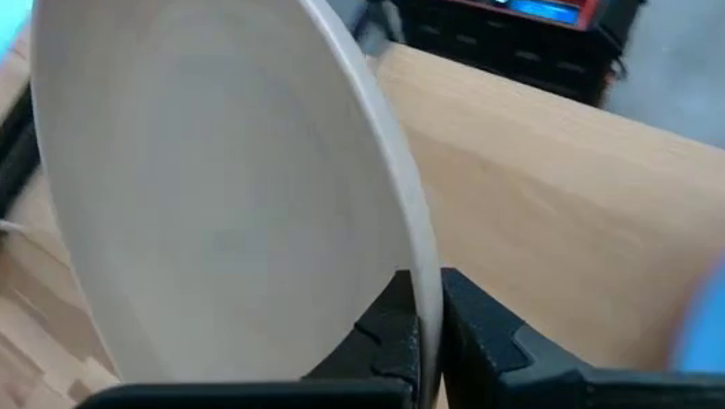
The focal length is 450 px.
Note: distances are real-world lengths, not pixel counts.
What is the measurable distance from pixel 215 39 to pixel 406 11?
3.424 ft

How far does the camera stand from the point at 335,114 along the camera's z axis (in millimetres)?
121

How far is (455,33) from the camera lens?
42.02 inches

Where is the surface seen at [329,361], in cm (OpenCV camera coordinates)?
(-0.5, 2.2, 6.3)

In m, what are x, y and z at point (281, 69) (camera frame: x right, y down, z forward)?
(-0.023, -0.039, 0.132)

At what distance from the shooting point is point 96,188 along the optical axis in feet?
0.661

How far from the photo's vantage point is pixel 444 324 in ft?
0.282

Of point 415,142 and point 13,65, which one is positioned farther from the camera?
point 13,65

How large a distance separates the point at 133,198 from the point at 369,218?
126 millimetres

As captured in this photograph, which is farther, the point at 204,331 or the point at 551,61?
the point at 551,61

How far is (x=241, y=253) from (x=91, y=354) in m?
0.408

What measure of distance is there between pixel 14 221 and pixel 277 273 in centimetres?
56.3

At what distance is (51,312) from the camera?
1.650 ft

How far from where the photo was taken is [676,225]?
8.01 inches

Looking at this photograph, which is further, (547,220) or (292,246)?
(547,220)

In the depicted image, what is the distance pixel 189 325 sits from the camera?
187mm

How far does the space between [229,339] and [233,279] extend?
24mm

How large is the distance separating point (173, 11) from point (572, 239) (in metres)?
0.198

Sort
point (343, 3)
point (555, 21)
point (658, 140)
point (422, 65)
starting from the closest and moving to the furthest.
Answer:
point (658, 140), point (422, 65), point (555, 21), point (343, 3)

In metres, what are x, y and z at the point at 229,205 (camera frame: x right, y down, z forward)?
(-0.049, 0.000, 0.168)

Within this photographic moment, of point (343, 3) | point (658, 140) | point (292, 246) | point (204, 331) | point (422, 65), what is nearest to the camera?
point (292, 246)

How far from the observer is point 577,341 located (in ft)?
0.669

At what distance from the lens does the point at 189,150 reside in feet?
0.573
